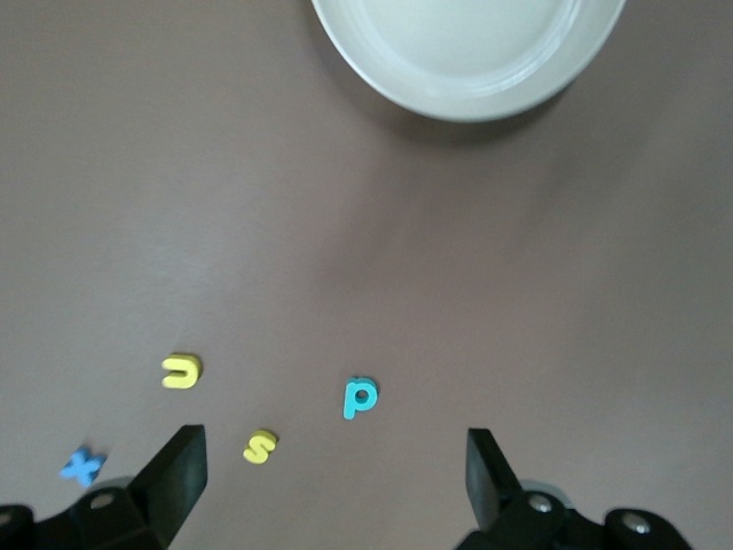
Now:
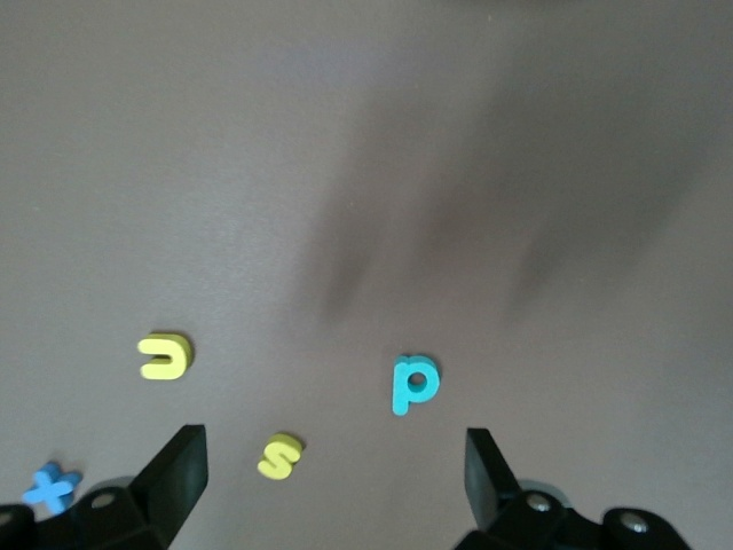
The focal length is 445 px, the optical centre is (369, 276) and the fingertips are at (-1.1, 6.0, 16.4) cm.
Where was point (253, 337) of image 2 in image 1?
[247, 359]
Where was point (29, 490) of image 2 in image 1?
[65, 468]
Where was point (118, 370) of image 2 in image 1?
[143, 380]
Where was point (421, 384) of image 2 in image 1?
[364, 398]
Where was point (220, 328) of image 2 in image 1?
[223, 351]
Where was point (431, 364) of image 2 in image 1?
[372, 384]
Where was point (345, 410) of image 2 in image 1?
[309, 414]
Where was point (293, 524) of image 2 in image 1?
[266, 497]
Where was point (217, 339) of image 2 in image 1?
[220, 360]
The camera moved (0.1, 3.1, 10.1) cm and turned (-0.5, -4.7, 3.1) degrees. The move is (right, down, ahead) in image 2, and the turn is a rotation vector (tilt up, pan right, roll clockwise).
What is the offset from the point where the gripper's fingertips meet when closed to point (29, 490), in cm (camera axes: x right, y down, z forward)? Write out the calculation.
Same point in image 1: (65, 468)
Lens distortion: small
Without the rotation = (65, 468) rotated by (0.5, 4.7, -3.1) degrees = (127, 468)
Parallax in x = 127 − 29 = 98 px
Pixels from centre = 127 − 369 = -242 px
Depth = (focal length × move right − pixels from centre × move ahead) / parallax = (445 × 0.1 − (-242) × 10.1) / 98 = (44.5 − (-2444.2)) / 98 = 2488.7 / 98 = 25.4 cm
Right of the camera ≈ -19.7 cm
Down from the camera ≈ 12.3 cm
From the fingertips = (right, down, depth) − fingertips = (-19.7, 12.3, 25.4) − (-1.1, 6.0, 16.4) = (-18.6, 6.3, 9.0) cm
Between the fingers? no
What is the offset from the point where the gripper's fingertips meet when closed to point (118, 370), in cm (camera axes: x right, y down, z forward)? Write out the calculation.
Same point in image 1: (143, 380)
Lens distortion: small
Without the rotation = (143, 380) rotated by (0.5, 4.7, -3.1) degrees = (193, 383)
Parallax in x = 193 − 118 = 75 px
Pixels from centre = 193 − 369 = -176 px
Depth = (focal length × move right − pixels from centre × move ahead) / parallax = (445 × 0.1 − (-176) × 10.1) / 75 = (44.5 − (-1777.6)) / 75 = 1822.1 / 75 = 24.3 cm
Right of the camera ≈ -13.9 cm
Down from the camera ≈ 5.2 cm
From the fingertips = (right, down, depth) − fingertips = (-13.9, 5.2, 24.3) − (-1.1, 6.0, 16.4) = (-12.8, -0.8, 7.9) cm
Between the fingers? no
